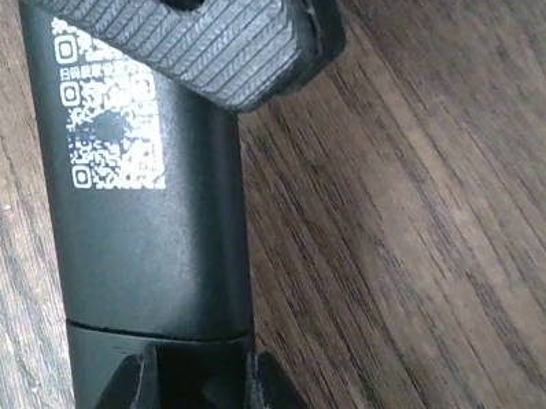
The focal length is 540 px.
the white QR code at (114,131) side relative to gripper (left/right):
left
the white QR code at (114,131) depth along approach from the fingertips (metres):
0.010
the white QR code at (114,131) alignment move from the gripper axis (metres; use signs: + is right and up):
[-0.018, 0.044]
